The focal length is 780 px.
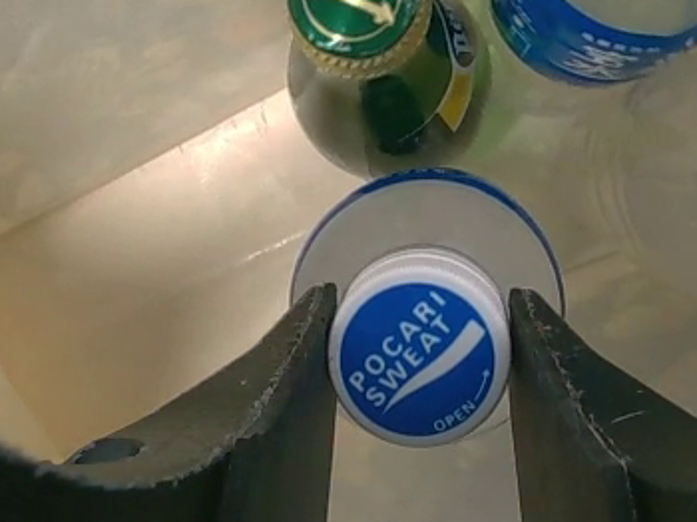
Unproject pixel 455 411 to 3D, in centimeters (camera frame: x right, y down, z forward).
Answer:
(1.7, 2.3, 12.2)

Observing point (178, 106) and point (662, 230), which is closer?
point (662, 230)

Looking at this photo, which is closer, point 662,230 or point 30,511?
point 30,511

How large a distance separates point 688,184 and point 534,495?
0.316 ft

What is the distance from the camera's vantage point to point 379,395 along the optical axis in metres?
0.12

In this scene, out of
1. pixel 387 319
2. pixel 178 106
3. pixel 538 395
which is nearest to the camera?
pixel 538 395

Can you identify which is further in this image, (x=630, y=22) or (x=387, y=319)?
(x=630, y=22)

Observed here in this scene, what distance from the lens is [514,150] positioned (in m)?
0.30

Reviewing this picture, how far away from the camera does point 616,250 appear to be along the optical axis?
0.972 feet

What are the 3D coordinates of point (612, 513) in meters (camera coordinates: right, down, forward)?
(0.020, 0.020, 0.060)

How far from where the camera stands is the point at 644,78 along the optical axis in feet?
0.63

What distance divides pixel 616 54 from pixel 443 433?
0.10m

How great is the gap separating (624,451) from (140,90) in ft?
0.78

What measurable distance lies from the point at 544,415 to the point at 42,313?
0.29 metres

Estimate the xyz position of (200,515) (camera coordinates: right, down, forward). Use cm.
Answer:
(-1.1, 1.8, 5.9)

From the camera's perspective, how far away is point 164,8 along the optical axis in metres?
0.23

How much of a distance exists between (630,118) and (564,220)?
10.1cm

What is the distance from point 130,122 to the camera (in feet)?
0.97

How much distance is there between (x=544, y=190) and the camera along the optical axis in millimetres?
303

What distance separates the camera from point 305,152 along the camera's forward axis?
1.069ft

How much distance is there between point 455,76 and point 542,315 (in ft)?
0.32

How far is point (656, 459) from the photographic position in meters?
0.07

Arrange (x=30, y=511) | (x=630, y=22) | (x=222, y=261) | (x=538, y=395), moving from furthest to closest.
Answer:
(x=222, y=261) > (x=630, y=22) > (x=538, y=395) > (x=30, y=511)
